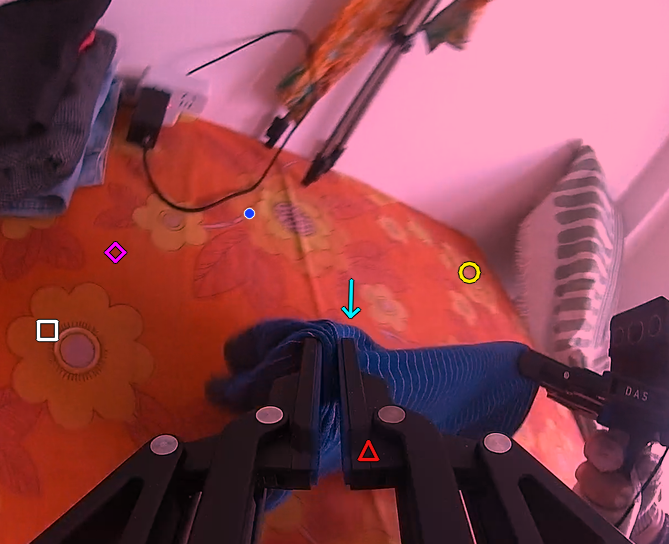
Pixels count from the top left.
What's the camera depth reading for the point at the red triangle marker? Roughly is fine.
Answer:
Maybe 7 centimetres.
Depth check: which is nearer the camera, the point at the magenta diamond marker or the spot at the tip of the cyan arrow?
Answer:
That's the point at the magenta diamond marker.
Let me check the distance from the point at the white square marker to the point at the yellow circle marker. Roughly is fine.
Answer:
Straight line: 68 centimetres.
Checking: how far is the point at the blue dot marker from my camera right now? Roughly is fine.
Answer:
Maybe 36 centimetres.
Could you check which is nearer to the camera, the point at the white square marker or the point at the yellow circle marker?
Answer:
The closer one is the point at the white square marker.
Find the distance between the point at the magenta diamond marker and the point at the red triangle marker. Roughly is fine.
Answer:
roughly 25 centimetres
